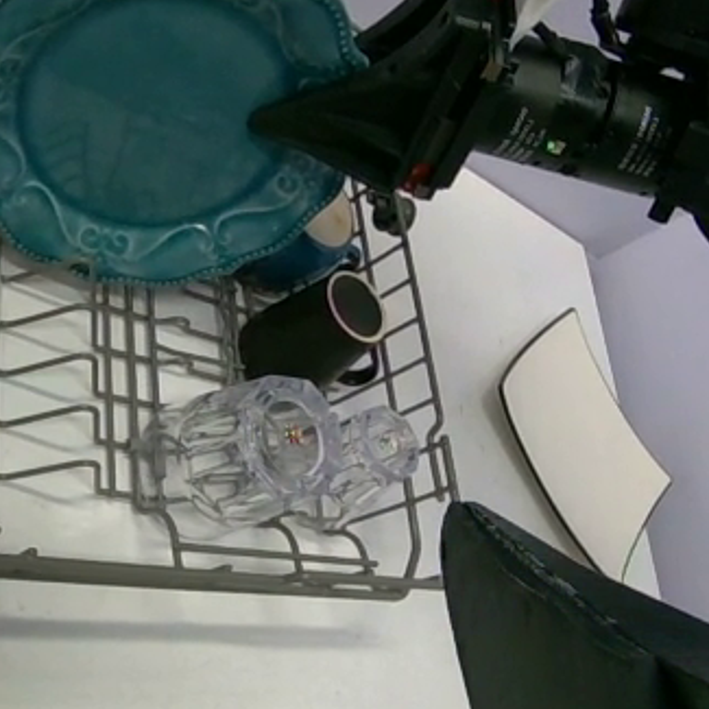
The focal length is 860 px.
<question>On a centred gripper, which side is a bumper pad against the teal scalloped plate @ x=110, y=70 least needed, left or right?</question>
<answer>Right.</answer>
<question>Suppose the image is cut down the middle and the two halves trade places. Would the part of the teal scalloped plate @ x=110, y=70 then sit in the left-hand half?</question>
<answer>No.</answer>
